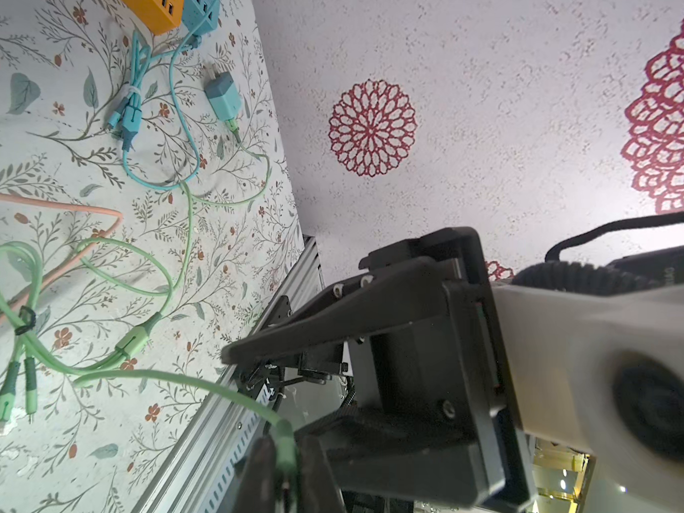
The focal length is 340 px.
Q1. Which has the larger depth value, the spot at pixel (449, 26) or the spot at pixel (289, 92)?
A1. The spot at pixel (289, 92).

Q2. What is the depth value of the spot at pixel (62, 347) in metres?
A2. 0.239 m.

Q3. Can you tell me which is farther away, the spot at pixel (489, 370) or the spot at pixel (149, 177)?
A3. The spot at pixel (149, 177).

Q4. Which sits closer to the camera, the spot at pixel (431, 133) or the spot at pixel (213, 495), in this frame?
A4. The spot at pixel (213, 495).

